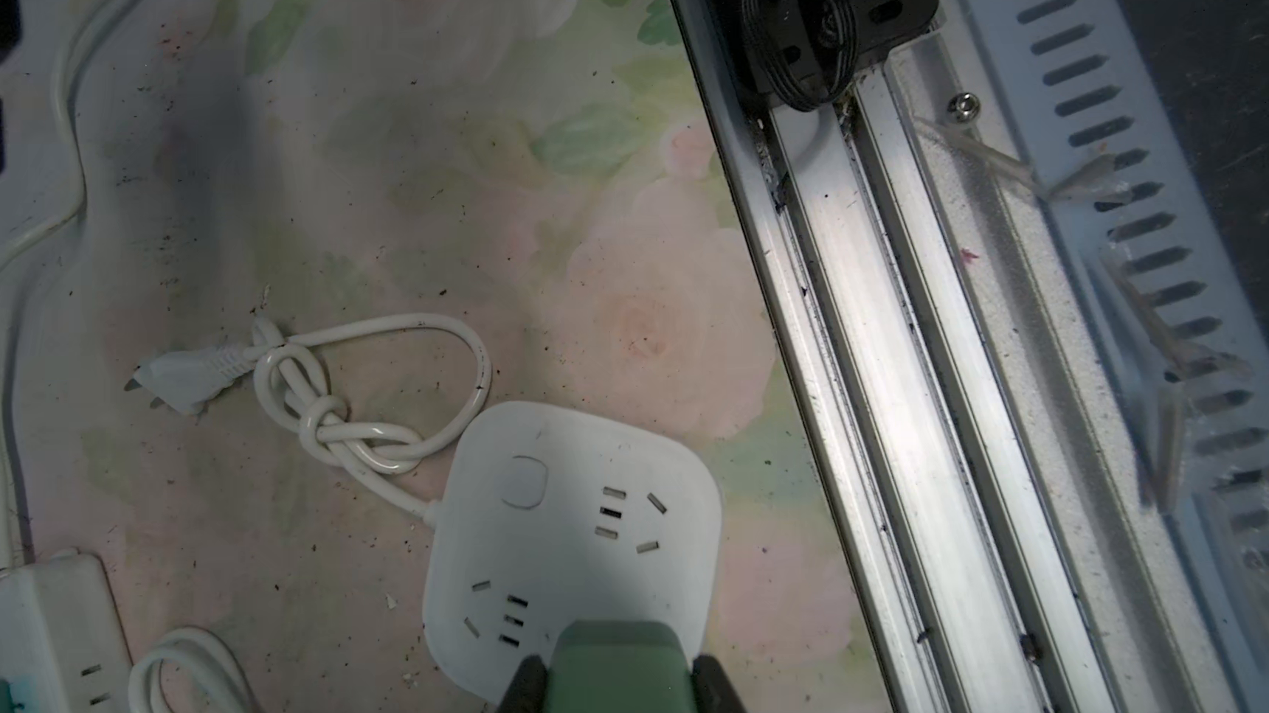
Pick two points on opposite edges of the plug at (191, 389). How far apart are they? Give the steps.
Actual size ≈ 3.0 cm
Edge pixels: (187, 351), (194, 414)
Size in pixels = √((194 - 187)² + (414 - 351)²) = 63 px
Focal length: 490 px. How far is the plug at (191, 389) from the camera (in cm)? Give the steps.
Depth = focal length × actual size / size in pixels = 490 × 3.0 / 63 = 23.3 cm
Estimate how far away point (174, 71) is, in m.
0.270
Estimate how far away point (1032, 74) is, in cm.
17.1
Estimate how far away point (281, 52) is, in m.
0.253
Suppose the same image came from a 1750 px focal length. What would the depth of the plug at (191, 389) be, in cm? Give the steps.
Depth = focal length × actual size / size in pixels = 1750 × 3.0 / 63 = 83.3 cm
